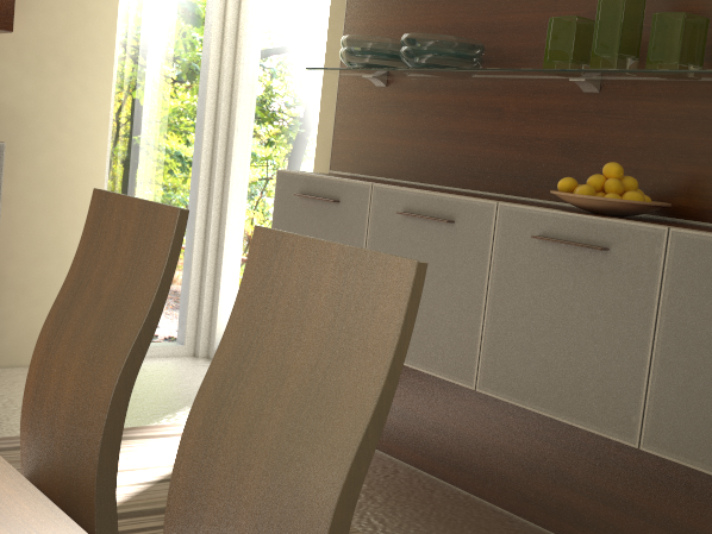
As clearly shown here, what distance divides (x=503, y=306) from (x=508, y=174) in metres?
0.65

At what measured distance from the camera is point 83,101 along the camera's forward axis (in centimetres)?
484

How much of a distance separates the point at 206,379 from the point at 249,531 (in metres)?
0.25

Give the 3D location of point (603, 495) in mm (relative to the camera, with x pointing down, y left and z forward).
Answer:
(693, -749, 3172)

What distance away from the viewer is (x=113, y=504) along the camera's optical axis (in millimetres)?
1713

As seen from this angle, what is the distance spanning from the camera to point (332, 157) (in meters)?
4.36

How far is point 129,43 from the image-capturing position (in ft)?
16.6

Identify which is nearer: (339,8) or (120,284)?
(120,284)

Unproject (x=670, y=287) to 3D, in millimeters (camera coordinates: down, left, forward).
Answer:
(50, -777, 2576)

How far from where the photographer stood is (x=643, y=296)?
2643mm

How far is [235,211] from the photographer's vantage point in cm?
531

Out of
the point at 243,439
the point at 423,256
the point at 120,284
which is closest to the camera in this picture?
the point at 243,439

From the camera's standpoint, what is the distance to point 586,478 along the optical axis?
323cm

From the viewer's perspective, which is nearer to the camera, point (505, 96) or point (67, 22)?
point (505, 96)

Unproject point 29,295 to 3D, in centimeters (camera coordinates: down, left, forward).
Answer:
(13, 147, 483)

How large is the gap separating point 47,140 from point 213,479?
12.0 feet

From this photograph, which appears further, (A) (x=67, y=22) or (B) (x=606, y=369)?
(A) (x=67, y=22)

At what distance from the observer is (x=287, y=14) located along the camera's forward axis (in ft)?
16.3

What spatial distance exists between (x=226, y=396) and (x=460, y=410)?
7.65ft

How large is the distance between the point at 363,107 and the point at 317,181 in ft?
1.67

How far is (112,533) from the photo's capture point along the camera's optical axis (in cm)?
172

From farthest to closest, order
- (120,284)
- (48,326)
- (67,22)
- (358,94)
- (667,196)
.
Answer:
(67,22)
(358,94)
(667,196)
(48,326)
(120,284)

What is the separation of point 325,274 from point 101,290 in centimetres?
62
